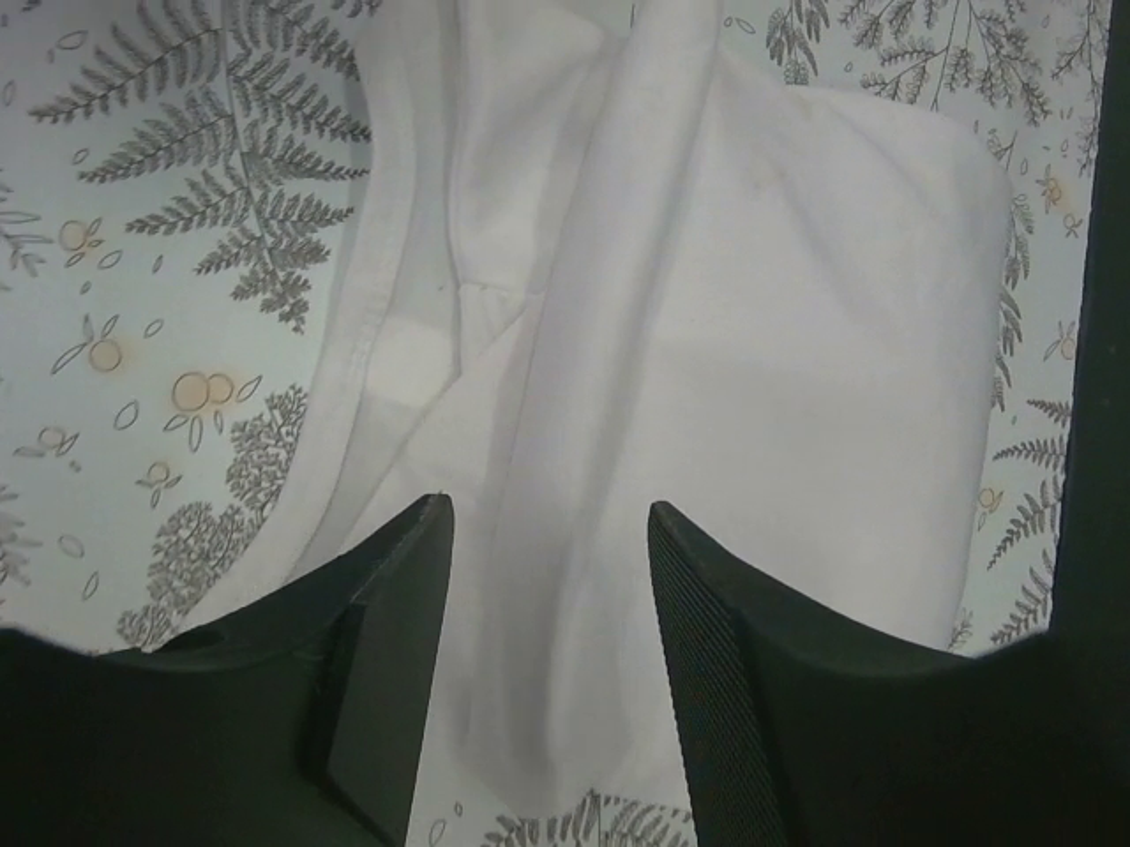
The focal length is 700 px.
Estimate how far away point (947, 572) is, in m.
0.221
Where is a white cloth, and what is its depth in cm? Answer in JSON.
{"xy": [724, 274], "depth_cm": 20.8}
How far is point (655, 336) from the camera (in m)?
0.205
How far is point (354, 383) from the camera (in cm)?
20.8
